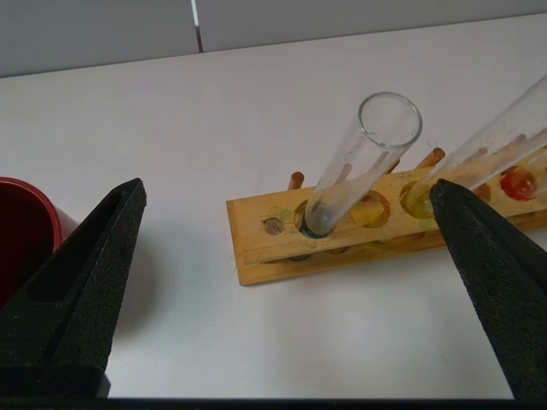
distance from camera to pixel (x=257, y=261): 7.5 in
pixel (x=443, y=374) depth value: 10.2 in
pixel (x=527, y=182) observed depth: 8.3 in
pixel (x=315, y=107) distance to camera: 13.1 in
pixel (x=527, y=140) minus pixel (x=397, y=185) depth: -3.3 in
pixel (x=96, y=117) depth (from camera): 12.3 in
